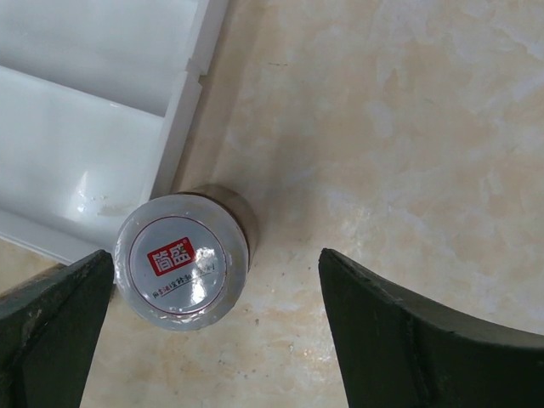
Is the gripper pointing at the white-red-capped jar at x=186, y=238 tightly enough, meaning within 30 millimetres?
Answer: Yes
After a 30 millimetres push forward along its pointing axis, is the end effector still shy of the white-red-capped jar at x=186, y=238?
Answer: No
